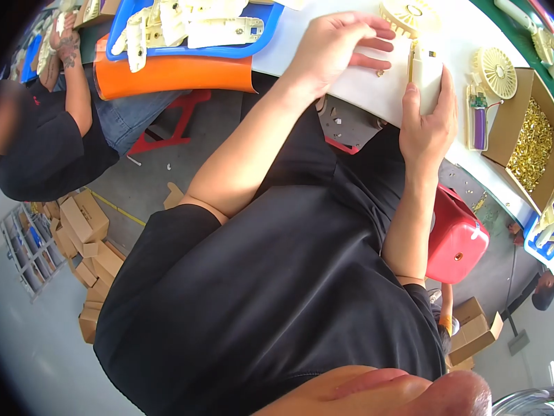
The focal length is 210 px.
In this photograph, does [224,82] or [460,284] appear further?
[460,284]

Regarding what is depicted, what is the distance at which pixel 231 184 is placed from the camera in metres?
0.292

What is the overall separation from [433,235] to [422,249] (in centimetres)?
45.2

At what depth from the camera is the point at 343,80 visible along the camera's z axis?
251mm

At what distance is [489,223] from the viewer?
86.4cm

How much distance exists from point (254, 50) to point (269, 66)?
39mm

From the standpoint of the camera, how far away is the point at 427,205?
261 mm

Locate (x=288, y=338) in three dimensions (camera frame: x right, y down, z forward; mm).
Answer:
(8, 115, 162)

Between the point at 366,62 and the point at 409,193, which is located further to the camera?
the point at 409,193

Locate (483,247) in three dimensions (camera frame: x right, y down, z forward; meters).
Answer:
(0.841, 0.149, 0.548)

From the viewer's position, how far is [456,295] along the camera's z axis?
1157 millimetres

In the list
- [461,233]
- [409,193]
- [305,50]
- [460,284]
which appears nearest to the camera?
[305,50]

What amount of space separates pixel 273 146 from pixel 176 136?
36.38 inches

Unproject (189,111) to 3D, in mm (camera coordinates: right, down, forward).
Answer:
(-449, -490, 940)

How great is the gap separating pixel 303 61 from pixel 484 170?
0.344 m

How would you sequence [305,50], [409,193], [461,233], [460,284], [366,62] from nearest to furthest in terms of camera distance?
[305,50] < [366,62] < [409,193] < [461,233] < [460,284]

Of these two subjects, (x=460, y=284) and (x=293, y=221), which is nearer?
(x=293, y=221)

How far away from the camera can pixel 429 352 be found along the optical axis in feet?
0.555

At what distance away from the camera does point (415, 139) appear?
209 mm

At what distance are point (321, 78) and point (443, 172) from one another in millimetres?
1108

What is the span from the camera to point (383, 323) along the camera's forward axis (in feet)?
0.641

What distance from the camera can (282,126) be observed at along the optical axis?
0.841ft

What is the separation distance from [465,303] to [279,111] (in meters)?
2.048
